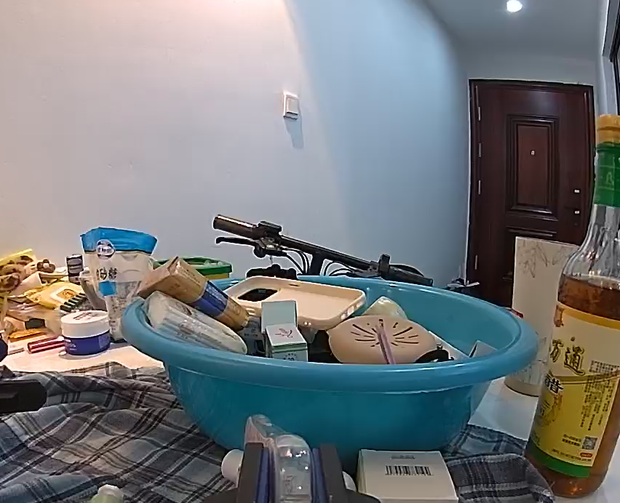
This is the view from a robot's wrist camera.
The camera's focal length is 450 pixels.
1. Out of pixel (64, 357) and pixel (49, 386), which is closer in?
pixel (49, 386)
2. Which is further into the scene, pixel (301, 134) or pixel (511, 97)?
pixel (511, 97)
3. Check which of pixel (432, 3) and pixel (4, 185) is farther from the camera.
pixel (432, 3)
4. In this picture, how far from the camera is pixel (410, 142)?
2.62 meters
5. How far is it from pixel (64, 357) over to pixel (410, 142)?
2.43 meters
